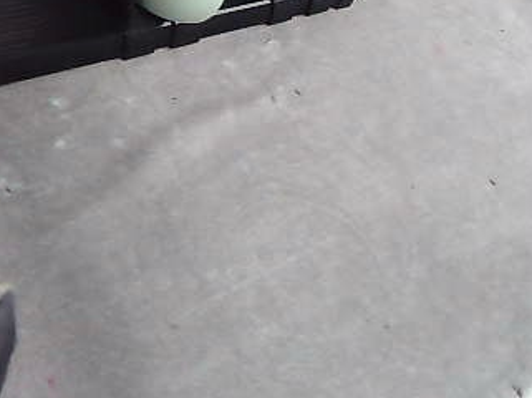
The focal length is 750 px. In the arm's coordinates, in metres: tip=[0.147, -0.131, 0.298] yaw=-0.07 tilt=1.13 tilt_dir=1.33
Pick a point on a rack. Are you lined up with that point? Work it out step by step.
Rack: at (5, 9)
Where the gripper would land if it went straight down: below the picture
Gap right in the picture ≈ -0.114 m
Gap up in the picture ≈ 0.327 m
Picture right, in the arm's axes = (cos(yaw), sin(yaw)) = (cos(-0.07), sin(-0.07)) = (0.998, -0.070)
Picture up, in the arm's axes = (-sin(yaw), cos(yaw)) = (0.070, 0.998)
Move = gap right × picture right + gap up × picture up = -0.114 × (0.998, -0.070) + 0.327 × (0.070, 0.998) = (-0.091, 0.334) m
Goal = tip + move = (0.147, -0.131) + (-0.091, 0.334) = (0.056, 0.203) m
Distance to move = √((-0.091)² + 0.334²) = 0.346 m
Lined up (within 0.02 m)? 0.346 ≥ 0.02, so no
